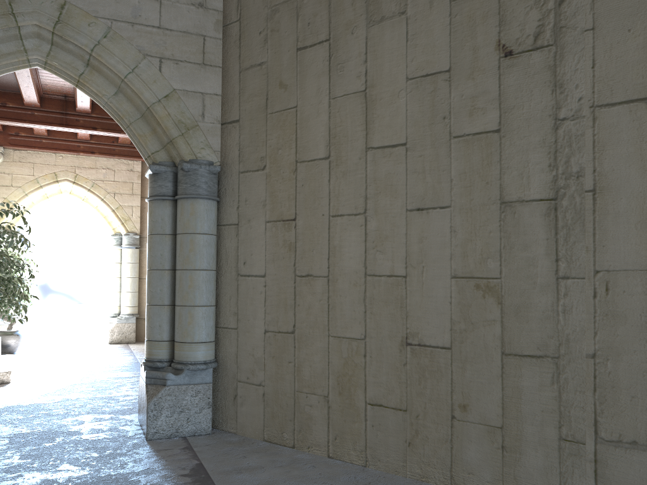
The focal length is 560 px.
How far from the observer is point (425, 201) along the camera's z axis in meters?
2.80

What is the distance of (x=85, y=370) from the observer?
20.2 feet

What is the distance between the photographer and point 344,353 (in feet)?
10.1

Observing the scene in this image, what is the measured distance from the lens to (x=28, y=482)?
270 centimetres

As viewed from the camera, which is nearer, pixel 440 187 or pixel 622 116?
pixel 622 116

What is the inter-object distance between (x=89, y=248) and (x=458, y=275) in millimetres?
9244

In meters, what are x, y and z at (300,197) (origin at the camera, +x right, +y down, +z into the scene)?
(-0.14, -0.42, 3.32)

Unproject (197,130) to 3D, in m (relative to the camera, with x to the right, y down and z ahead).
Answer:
(-0.82, -0.89, 3.62)

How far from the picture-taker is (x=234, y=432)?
3.61 meters

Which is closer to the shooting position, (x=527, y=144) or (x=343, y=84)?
(x=527, y=144)

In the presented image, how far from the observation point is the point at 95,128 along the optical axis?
7.28 m

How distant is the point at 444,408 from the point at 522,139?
4.28 feet

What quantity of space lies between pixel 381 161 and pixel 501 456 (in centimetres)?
156

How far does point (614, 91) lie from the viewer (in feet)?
7.48

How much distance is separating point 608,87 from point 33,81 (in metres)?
5.93

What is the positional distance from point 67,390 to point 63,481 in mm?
2495

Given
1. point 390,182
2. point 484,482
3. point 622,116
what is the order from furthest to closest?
point 390,182 > point 484,482 > point 622,116

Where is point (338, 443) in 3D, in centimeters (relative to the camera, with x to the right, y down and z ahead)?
(8, 97, 309)

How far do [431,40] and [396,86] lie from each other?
0.28m

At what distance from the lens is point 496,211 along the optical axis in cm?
257

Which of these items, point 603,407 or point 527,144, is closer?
point 603,407

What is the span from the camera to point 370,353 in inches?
117

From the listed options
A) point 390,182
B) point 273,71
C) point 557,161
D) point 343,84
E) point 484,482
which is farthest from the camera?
point 273,71
